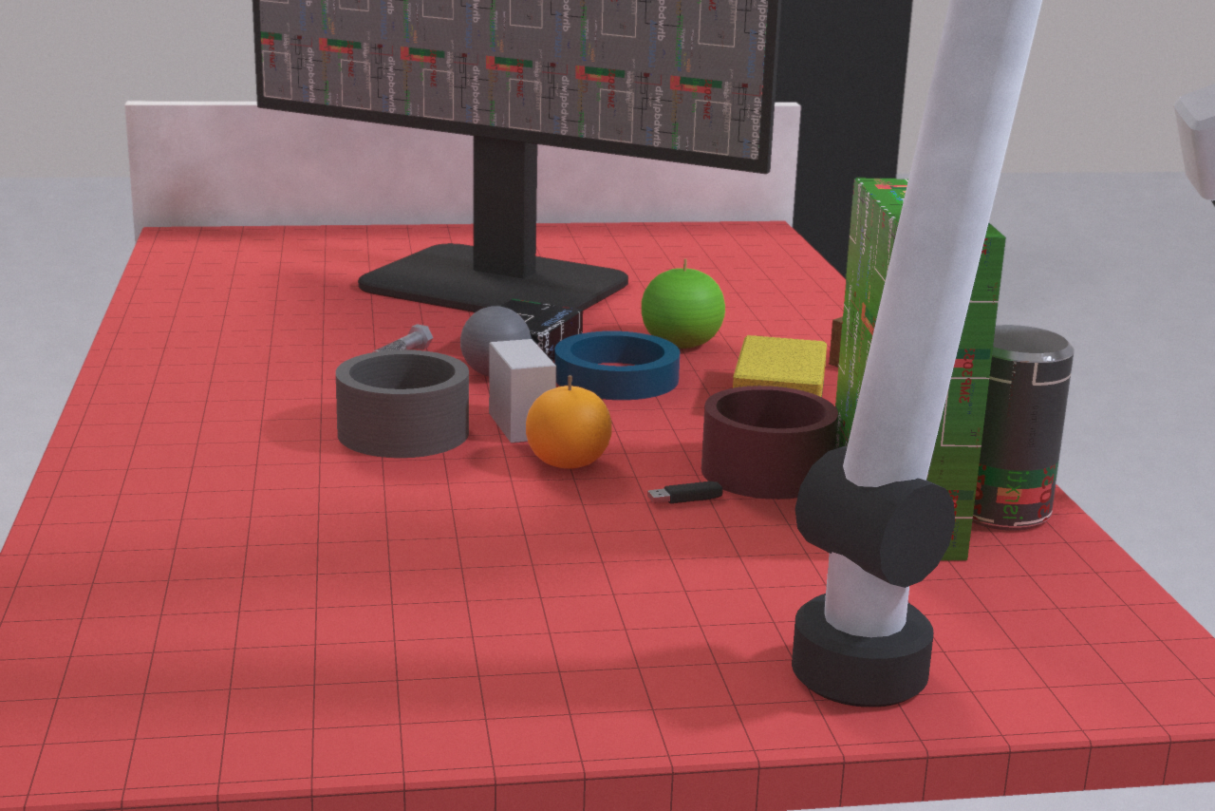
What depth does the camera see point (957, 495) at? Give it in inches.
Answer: 39.3
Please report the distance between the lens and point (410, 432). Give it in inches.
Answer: 44.8
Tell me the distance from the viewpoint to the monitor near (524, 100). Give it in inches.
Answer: 57.8
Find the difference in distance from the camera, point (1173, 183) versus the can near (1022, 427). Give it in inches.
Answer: 196.7
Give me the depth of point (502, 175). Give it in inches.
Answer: 59.6
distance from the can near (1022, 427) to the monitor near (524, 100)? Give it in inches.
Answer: 24.6
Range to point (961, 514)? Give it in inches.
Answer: 39.5
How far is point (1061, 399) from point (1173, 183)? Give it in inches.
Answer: 211.5
